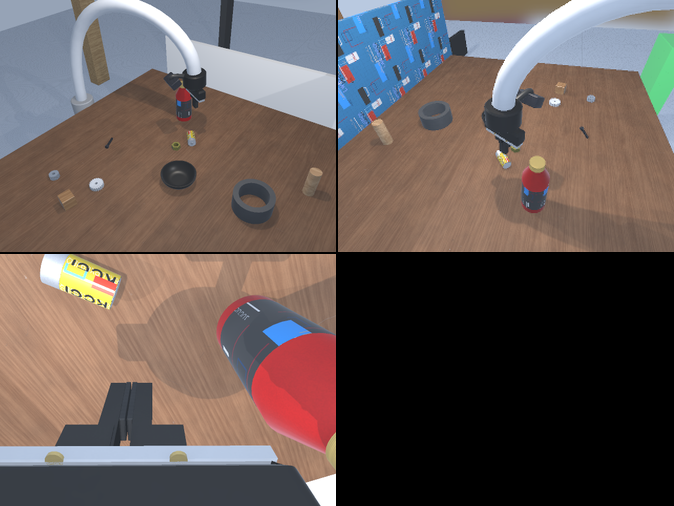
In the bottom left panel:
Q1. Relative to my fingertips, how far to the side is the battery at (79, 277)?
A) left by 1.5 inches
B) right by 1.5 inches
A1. A

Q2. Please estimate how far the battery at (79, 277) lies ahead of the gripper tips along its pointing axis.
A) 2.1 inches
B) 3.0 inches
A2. B

